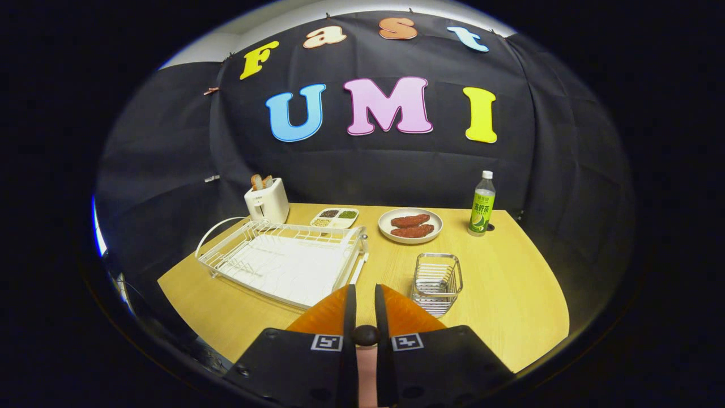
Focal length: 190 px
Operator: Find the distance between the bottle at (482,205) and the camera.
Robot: 17.0 inches.
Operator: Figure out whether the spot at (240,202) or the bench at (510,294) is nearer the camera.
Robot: The bench at (510,294).
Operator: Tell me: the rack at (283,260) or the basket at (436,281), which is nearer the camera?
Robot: The basket.
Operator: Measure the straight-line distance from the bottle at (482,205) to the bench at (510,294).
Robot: 10.9 inches.
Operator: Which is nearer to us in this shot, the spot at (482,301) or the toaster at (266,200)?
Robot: The spot at (482,301).
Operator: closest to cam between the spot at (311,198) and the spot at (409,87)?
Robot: The spot at (409,87).
